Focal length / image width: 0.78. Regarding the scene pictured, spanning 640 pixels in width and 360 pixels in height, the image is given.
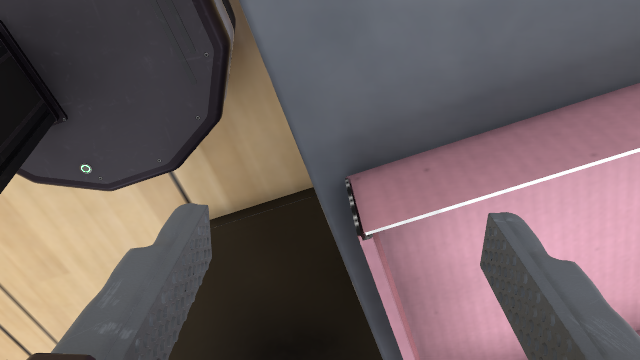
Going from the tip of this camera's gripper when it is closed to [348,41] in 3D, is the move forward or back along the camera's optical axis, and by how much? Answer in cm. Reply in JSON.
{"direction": "forward", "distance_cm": 5.9}

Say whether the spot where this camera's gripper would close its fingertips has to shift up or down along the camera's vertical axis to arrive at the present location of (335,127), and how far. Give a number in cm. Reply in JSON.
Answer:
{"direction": "up", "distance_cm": 4.4}

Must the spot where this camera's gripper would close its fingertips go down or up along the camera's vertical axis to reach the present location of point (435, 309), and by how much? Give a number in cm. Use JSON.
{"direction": "down", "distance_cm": 6.6}

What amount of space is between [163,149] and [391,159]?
0.723 meters

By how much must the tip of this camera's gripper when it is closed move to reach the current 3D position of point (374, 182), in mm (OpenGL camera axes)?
(18, 17, -85)

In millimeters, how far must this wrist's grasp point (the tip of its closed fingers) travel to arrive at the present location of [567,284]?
67

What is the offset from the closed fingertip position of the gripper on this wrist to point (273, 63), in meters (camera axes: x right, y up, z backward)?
(-0.029, 0.070, -0.061)

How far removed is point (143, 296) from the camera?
0.369ft

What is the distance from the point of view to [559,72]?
0.239m

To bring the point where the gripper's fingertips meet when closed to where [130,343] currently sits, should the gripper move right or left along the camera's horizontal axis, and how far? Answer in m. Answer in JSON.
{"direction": "left", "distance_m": 0.046}

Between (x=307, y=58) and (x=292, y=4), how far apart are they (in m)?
0.024

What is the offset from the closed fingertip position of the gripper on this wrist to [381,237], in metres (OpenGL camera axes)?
(0.026, -0.015, -0.122)

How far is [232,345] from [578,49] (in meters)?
0.866

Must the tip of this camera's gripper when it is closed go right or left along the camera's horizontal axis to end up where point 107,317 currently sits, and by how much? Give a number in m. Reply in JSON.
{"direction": "left", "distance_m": 0.053}

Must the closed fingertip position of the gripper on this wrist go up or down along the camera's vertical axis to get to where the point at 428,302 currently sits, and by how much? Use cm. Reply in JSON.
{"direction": "down", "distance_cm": 6.0}

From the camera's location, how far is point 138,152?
90.3cm

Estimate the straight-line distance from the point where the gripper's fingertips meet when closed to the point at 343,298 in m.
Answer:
0.831

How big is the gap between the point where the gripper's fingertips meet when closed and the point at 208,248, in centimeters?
4.5

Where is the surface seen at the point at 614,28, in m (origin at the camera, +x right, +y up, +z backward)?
(0.135, 0.070, -0.230)

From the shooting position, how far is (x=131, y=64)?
2.667 feet
